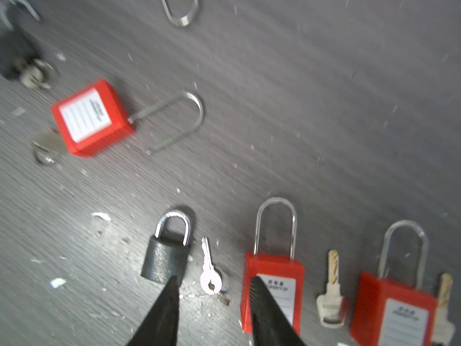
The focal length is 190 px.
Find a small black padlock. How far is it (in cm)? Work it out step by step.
Location: (166, 258)
Opposite edges: (149, 241), (189, 252)
Size in pixels = √((189 − 149)² + (252 − 241)²) = 41 px
True size ≈ 3.0 cm
Depth = focal length × true size ÷ size in pixels = 190 × 3.0 ÷ 41 = 13.9 cm
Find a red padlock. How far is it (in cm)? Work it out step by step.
Location: (281, 272)
Opposite edges: (245, 263), (304, 268)
Size in pixels = √((304 − 245)² + (268 − 263)²) = 59 px
True size ≈ 4.0 cm
Depth = focal length × true size ÷ size in pixels = 190 × 4.0 ÷ 59 = 12.9 cm
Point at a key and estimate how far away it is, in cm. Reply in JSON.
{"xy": [210, 279], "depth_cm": 15.2}
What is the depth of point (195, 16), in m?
0.168
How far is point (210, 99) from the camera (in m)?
0.163
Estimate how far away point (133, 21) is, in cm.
17.0
